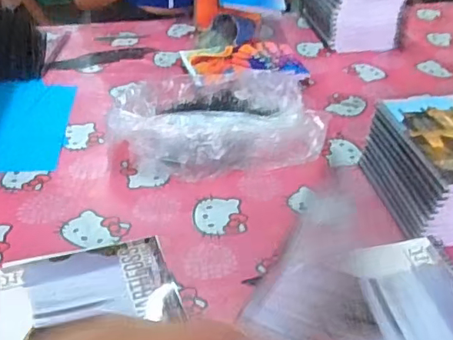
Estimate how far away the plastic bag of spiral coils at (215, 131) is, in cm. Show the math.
Opposite edges: (108, 139), (316, 112)
True size ≈ 34.4 cm
Size in pixels = √((316 - 108)² + (139 - 112)²) = 210 px
Focal length ≈ 520 px
Distance from the camera = focal length × true size / size in pixels = 520 × 34.4 / 210 = 85.2 cm
